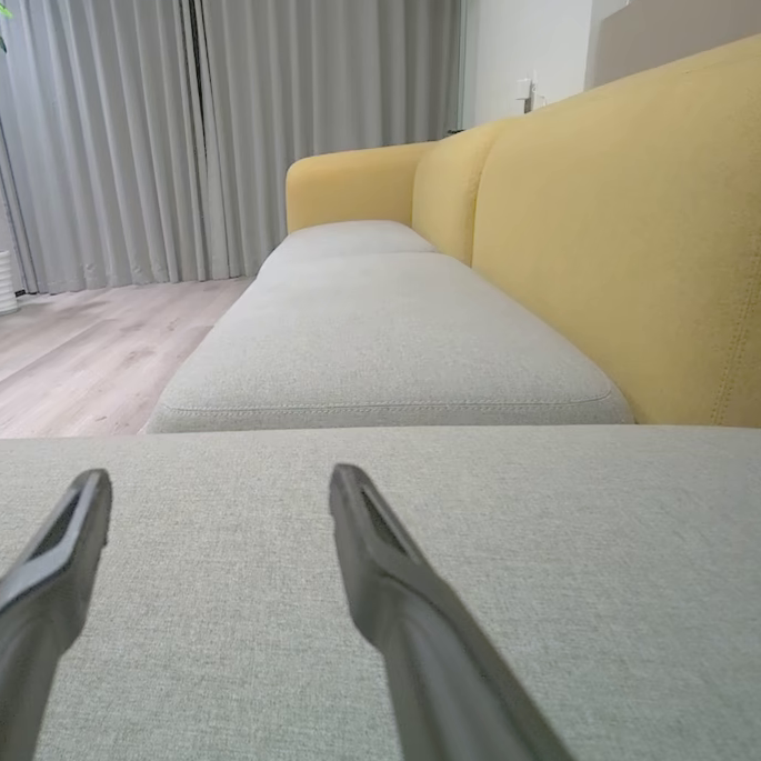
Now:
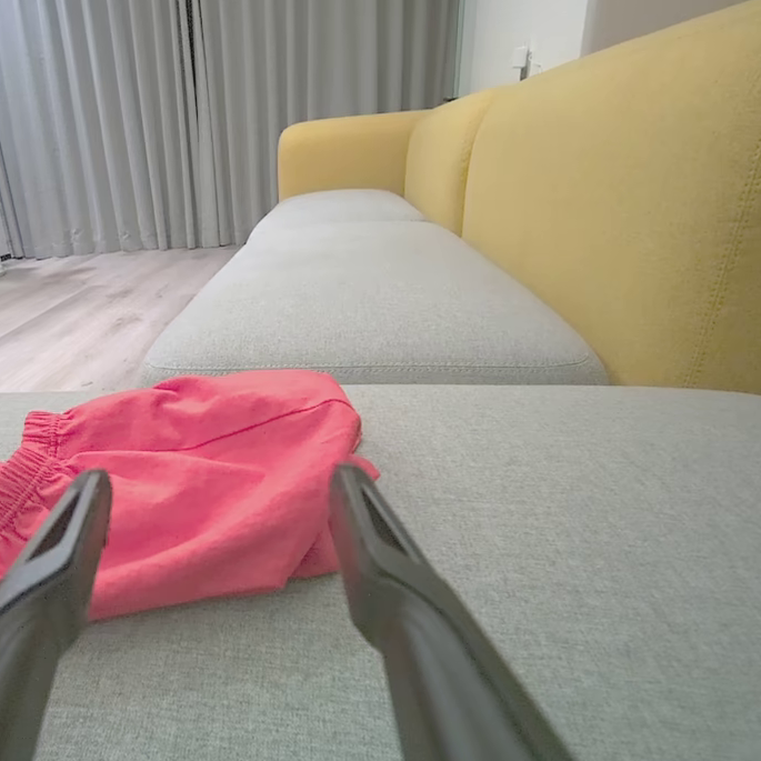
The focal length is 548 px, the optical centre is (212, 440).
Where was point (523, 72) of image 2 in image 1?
[527, 104]
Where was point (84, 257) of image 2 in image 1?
[97, 291]
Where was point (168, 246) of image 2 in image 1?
[179, 278]
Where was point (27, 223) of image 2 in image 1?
[41, 260]
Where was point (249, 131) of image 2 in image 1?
[257, 167]
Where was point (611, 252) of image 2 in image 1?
[629, 285]
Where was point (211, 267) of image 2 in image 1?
[222, 299]
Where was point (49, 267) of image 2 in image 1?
[63, 301]
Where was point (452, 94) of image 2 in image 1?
[457, 127]
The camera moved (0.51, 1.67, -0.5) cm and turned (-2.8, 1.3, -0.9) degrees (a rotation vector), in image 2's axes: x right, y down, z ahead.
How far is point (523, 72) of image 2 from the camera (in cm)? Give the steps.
Match in image 1: (527, 104)
Lens distortion: too large to triangulate
Estimated depth ≈ 190.8 cm
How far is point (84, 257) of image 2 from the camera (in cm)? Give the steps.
Match in image 1: (97, 291)
Lens distortion: small
Without the rotation = (97, 291) rotated by (2.8, -1.3, 0.9) degrees = (85, 259)
Parallax in y = 259 - 257 = 2 px, too small to triangulate
Estimated depth ≈ 376.4 cm
